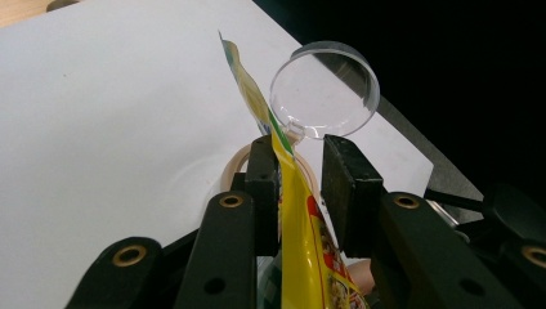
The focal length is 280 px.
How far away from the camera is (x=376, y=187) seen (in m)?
0.078

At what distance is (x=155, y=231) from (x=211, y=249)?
22.8 centimetres

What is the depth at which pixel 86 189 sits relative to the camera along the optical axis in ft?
0.819

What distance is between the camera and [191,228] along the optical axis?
0.891ft

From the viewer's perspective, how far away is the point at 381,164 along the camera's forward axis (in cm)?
41.3

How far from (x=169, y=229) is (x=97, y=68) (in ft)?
0.633

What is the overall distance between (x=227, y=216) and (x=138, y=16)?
1.239 feet

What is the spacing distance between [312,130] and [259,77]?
186 millimetres

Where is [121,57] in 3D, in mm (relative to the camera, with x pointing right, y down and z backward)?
(-172, -111, -318)

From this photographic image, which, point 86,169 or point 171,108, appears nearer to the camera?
point 86,169

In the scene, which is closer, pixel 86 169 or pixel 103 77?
pixel 86 169

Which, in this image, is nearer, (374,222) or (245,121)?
(374,222)

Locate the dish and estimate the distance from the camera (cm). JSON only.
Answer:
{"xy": [325, 90], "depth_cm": 21.2}

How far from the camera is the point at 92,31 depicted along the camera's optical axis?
0.317 m

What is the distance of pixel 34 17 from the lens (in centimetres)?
29.8

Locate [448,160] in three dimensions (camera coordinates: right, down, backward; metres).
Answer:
(0.907, 0.033, -1.418)

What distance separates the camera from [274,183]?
0.081 meters

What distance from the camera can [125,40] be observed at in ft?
1.083
